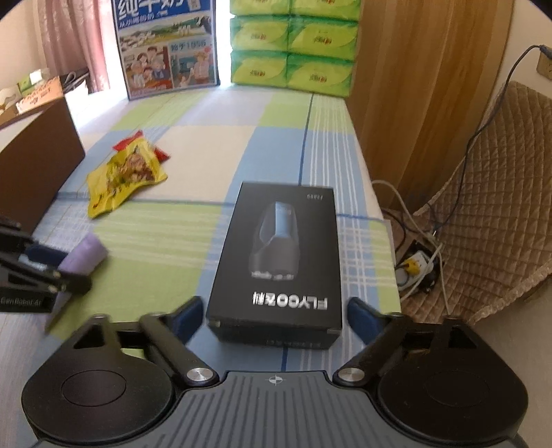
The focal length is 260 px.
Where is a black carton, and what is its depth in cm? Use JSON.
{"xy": [276, 286], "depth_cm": 14.0}
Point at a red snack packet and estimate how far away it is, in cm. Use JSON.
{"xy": [161, 156], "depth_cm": 31.3}
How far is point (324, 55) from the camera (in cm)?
40.4
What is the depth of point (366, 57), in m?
0.486
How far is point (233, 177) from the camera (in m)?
0.295
